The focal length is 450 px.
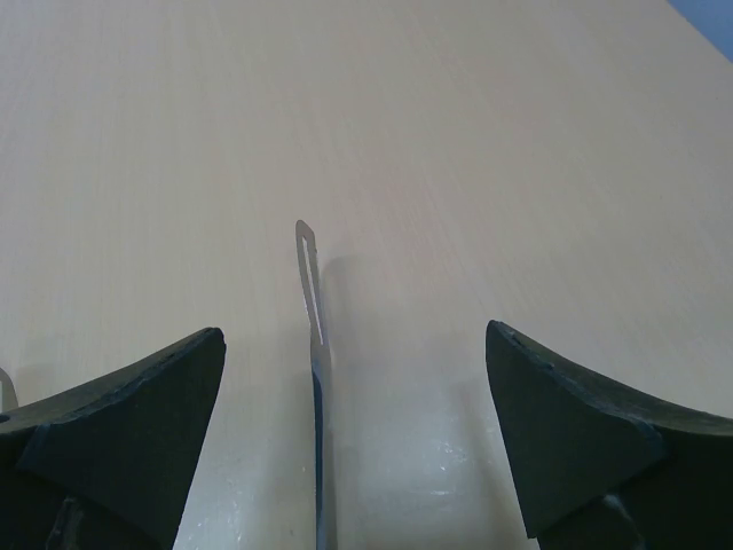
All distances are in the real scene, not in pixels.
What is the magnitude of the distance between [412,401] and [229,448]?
0.074 m

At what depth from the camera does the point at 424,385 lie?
183mm

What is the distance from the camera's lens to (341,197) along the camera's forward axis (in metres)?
0.237

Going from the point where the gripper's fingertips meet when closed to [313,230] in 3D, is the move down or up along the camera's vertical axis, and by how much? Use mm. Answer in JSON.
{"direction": "up", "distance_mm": 43}

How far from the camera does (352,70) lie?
0.956 feet

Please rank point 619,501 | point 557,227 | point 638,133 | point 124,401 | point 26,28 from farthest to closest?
1. point 26,28
2. point 638,133
3. point 557,227
4. point 124,401
5. point 619,501

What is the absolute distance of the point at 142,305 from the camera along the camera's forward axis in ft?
0.699

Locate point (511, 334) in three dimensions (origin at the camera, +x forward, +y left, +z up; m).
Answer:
(0.131, -0.041, -0.016)

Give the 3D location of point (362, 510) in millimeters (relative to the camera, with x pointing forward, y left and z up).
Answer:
(162, 2, -84)

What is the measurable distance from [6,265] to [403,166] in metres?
0.214

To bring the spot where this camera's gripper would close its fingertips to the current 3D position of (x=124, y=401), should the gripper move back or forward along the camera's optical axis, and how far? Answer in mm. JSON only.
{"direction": "back", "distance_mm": 59}

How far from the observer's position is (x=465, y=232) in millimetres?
220

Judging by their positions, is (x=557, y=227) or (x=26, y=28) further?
(x=26, y=28)

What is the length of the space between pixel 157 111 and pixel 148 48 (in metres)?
0.076

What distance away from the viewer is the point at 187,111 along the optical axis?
284 millimetres

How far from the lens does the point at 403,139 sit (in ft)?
0.838

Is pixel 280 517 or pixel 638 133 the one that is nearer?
pixel 280 517

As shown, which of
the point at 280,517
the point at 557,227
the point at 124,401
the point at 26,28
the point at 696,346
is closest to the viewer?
the point at 124,401

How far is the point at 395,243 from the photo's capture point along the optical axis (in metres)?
0.220

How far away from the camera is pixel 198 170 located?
25.6cm

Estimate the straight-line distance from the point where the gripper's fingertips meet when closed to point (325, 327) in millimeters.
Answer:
53

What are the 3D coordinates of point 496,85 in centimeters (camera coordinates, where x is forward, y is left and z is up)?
(27.3, -7.8, 11.7)

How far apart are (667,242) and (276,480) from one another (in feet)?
0.659

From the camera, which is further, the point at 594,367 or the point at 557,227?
the point at 557,227

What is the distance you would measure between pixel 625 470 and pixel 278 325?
0.511 feet

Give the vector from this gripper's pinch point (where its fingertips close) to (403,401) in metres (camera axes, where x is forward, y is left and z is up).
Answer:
(0.031, -0.019, -0.030)

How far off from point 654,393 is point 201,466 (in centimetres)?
17.9
